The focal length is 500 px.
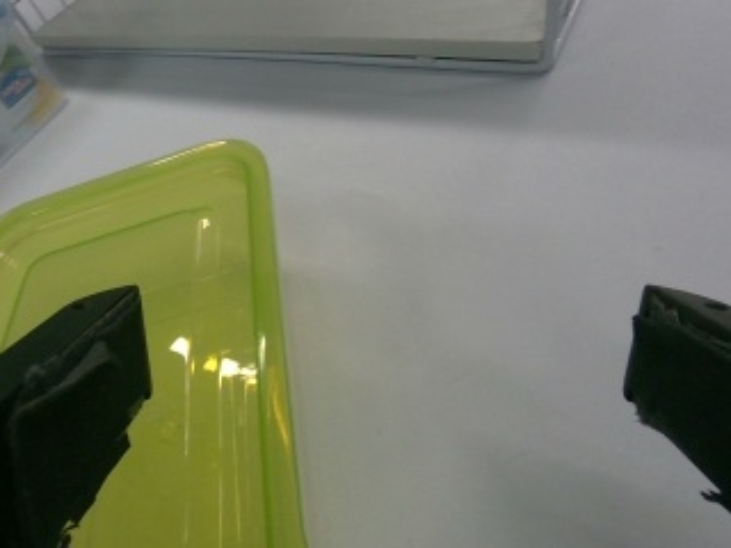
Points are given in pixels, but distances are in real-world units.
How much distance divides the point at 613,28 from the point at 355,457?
22.8 centimetres

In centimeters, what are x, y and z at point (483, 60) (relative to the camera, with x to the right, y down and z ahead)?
(5.6, -10.2, 23.9)

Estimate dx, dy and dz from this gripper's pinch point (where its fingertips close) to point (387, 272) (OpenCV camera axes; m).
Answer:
(0.004, -0.007, 0.073)

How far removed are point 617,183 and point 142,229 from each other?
0.197 metres

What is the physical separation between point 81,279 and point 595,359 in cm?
20.4

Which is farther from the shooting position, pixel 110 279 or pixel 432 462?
pixel 110 279

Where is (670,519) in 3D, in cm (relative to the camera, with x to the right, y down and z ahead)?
(7.4, 6.0, 12.4)

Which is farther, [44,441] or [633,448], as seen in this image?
[633,448]

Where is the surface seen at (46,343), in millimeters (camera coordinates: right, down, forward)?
(-44, 10, 66)

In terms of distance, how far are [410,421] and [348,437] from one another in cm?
2.0

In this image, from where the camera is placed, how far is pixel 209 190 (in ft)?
0.750

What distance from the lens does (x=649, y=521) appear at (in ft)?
0.408

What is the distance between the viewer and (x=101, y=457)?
7.0cm

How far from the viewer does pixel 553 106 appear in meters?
0.218

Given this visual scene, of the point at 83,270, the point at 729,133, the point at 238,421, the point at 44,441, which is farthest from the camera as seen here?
the point at 83,270

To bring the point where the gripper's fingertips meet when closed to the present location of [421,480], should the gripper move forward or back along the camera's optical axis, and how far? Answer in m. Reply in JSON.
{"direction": "forward", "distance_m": 0.029}

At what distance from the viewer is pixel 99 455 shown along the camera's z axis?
0.069m

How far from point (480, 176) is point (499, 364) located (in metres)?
0.083

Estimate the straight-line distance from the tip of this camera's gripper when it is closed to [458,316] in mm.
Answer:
63

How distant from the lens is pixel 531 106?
0.221 meters

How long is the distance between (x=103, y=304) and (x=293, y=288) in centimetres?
11.6

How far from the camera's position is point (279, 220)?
0.215 meters

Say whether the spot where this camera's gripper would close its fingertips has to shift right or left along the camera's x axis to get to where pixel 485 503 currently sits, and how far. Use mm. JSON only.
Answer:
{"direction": "right", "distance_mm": 29}

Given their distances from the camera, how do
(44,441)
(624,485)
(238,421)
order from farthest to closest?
(238,421), (624,485), (44,441)

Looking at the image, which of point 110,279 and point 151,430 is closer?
point 151,430

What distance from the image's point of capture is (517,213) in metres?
0.189

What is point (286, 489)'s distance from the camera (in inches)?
5.69
